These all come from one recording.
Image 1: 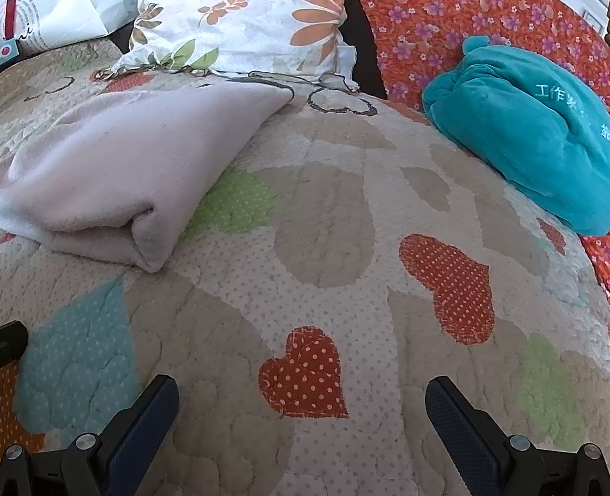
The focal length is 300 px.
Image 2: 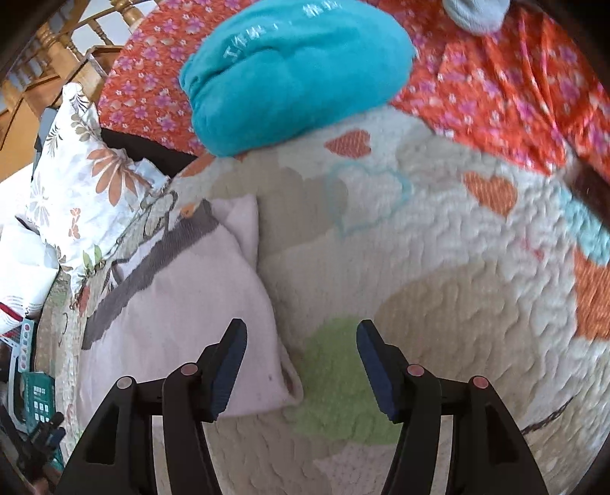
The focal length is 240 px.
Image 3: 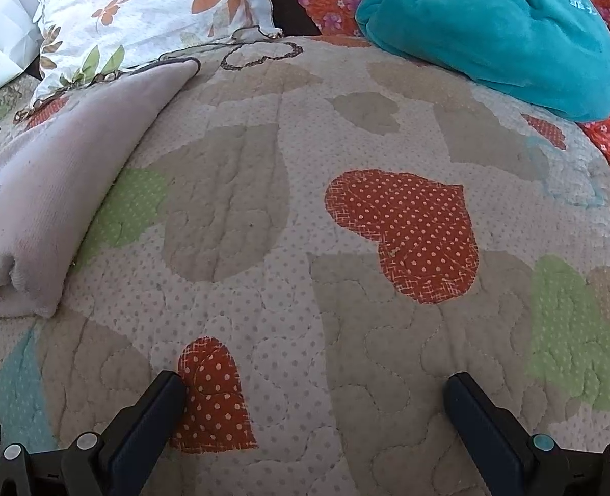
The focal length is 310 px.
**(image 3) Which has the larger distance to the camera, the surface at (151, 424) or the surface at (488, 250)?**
The surface at (488, 250).

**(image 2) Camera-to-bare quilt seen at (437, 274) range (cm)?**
14.4 cm.

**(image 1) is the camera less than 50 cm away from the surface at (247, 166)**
Yep.

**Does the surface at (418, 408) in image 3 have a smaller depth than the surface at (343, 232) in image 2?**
Yep.

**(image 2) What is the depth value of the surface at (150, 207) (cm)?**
39.9 cm.

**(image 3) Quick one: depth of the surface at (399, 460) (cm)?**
8.4 cm.

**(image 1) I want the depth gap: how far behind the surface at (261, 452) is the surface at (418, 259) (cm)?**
10.5 cm.

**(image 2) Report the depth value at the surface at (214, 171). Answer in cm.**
33.7 cm.

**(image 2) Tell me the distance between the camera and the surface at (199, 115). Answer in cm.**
26.7 cm.

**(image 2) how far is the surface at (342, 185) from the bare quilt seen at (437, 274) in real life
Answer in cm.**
12.5 cm.

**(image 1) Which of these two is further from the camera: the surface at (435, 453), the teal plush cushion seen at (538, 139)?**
The teal plush cushion seen at (538, 139).

